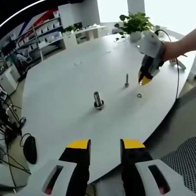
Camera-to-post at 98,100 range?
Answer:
299 millimetres
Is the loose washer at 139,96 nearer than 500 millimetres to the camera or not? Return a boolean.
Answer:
true
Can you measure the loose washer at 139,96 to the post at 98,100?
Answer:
161 millimetres
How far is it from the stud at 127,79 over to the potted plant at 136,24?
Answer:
739 millimetres
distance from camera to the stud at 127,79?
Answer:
363 millimetres
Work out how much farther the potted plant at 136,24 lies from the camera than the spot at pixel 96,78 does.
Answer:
196 millimetres
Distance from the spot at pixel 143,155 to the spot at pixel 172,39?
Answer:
1867 millimetres
